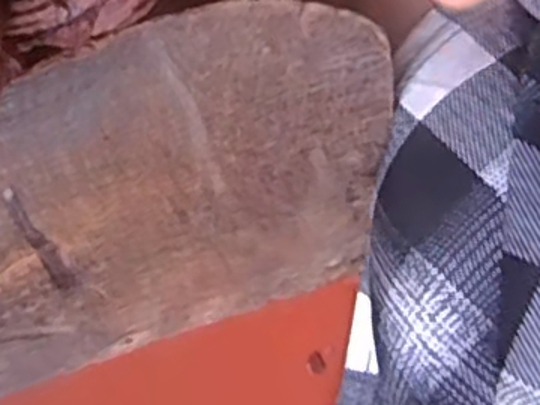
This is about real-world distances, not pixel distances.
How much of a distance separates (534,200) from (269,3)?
92 millimetres

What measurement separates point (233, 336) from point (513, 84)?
15.4 centimetres

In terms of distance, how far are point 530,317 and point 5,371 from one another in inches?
7.60

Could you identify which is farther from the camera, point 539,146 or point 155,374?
point 155,374

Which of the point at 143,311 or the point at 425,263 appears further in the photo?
the point at 143,311

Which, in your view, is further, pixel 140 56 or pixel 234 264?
pixel 234 264

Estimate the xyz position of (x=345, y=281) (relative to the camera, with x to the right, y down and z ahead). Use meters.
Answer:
(0.030, 0.031, 0.351)

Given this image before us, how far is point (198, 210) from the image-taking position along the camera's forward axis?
28.4cm

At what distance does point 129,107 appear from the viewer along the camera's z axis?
0.821 feet

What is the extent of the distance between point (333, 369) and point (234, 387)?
4.0cm

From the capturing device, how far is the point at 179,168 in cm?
26.9

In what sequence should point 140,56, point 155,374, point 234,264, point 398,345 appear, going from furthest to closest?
point 155,374 > point 234,264 > point 398,345 > point 140,56

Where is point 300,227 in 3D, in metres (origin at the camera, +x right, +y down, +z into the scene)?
(0.011, 0.009, 0.310)

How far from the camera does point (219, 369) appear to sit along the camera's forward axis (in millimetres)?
351

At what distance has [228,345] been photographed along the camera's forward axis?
1.157 feet

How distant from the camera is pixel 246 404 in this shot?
1.148 ft

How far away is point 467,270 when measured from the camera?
0.254 metres

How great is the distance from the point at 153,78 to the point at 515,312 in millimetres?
118

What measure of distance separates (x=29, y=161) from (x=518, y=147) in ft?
0.472

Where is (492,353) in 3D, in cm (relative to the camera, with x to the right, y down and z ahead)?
(6.1, 4.1, 24.7)

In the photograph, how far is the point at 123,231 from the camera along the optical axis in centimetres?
28.0

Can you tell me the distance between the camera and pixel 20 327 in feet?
0.992

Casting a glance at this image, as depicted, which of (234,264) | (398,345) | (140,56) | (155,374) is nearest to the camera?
(140,56)
